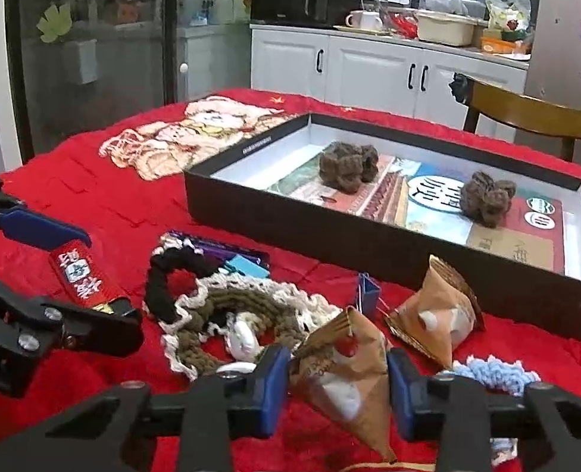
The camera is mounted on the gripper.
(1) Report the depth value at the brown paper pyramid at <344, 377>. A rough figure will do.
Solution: 13 centimetres.
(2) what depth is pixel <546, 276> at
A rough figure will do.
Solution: 23 centimetres.
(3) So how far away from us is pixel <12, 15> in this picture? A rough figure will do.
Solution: 118 centimetres.
